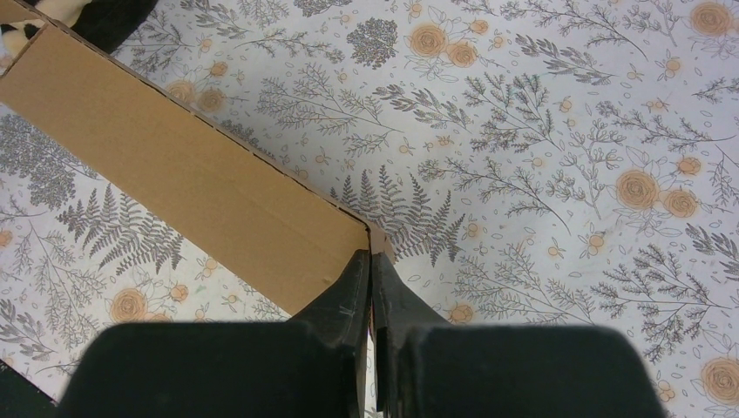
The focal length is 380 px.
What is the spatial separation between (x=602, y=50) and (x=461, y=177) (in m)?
0.20

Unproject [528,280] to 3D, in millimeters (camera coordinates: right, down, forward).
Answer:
(148, 64, 358)

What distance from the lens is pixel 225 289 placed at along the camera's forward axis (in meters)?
0.38

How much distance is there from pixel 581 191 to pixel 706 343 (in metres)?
0.17

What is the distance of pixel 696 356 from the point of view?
1.095ft

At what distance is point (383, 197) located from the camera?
1.265 ft

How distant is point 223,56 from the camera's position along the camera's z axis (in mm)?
432

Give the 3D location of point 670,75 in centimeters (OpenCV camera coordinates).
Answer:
(30.4, -14.1, 38.1)

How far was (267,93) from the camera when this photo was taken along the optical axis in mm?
418

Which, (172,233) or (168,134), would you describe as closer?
(168,134)

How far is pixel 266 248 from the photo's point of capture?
0.20 meters

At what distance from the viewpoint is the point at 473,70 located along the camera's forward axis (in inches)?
15.80

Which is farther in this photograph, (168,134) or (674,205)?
(674,205)

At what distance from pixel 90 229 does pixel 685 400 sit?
23.97 inches

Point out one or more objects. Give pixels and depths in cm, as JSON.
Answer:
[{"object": "box", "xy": [192, 192], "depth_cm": 20.5}]

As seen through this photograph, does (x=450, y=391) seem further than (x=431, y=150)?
No

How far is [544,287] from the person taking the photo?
35.6 centimetres

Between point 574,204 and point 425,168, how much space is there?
15.0cm
